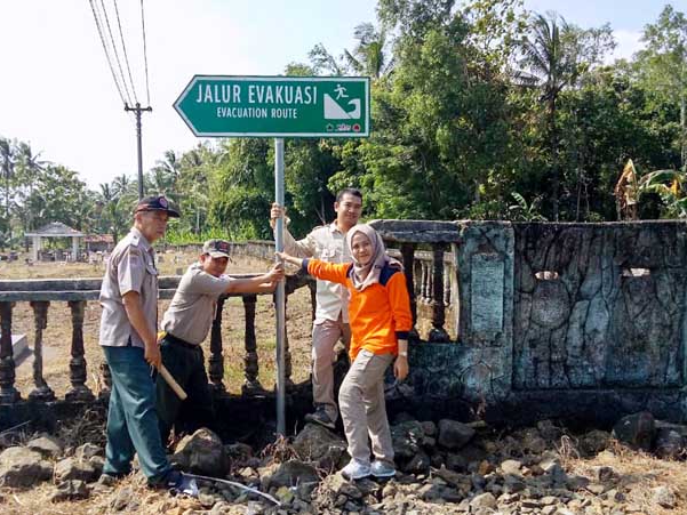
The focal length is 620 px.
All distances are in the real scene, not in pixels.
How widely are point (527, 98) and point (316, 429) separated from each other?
19.1 meters

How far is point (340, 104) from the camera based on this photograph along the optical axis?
12.7ft

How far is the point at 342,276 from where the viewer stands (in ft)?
12.0

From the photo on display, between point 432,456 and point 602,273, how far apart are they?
1.73 m

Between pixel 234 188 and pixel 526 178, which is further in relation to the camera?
pixel 234 188

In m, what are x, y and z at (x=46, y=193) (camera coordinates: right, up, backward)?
(-26.78, 5.77, -54.71)

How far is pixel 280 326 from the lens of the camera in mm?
3974

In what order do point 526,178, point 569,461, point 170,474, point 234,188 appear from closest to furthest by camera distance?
point 170,474
point 569,461
point 526,178
point 234,188

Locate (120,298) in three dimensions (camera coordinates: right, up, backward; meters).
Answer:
(-1.23, -0.23, -3.39)

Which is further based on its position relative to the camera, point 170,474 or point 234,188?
point 234,188

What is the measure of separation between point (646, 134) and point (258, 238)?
1924 cm

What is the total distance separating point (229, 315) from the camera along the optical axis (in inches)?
436

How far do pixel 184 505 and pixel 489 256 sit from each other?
245 cm

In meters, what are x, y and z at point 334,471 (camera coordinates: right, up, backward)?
(-0.06, -1.24, -3.62)

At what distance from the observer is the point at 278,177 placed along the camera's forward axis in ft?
12.9

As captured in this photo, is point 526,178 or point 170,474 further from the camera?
point 526,178

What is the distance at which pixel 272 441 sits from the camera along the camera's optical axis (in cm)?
416

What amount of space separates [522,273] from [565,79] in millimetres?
20498

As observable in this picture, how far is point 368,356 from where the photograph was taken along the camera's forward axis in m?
3.45

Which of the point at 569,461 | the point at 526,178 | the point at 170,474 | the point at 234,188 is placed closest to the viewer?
the point at 170,474

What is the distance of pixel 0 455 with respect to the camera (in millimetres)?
3550

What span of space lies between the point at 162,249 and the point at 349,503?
41.6m

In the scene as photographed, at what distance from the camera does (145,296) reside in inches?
135
